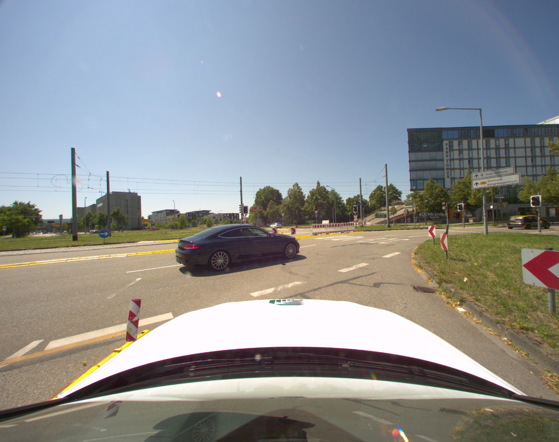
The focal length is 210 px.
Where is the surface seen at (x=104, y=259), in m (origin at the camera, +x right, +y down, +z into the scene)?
(-7.62, 1.68, 8.91)

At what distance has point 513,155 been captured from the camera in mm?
64674

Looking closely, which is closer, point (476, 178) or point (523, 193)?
point (476, 178)

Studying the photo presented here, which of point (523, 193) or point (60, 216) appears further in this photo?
point (60, 216)

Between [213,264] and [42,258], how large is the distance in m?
10.0

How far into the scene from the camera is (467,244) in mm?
9496

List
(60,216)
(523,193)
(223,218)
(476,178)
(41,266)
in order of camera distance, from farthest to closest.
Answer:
(223,218), (60,216), (523,193), (476,178), (41,266)

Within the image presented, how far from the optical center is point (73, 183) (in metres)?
19.7

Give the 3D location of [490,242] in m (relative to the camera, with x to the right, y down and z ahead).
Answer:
(10.32, 1.12, 10.40)

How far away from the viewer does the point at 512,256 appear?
6823 mm

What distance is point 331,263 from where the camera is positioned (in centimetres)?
712

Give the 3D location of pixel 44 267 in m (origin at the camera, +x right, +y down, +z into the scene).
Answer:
(-8.52, 1.70, 7.47)

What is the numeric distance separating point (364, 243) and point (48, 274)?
13551 mm

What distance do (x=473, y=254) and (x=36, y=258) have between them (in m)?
18.2

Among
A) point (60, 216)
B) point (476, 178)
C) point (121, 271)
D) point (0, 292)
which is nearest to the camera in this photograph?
point (0, 292)

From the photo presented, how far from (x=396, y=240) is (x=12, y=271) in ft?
59.9

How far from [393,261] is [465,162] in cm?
7966

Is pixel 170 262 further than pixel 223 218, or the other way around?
pixel 223 218

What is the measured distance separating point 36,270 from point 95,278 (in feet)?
10.7

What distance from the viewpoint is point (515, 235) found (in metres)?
14.1

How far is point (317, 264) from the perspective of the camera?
22.7 feet

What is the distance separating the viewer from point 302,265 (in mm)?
6874

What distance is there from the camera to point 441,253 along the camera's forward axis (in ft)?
23.4
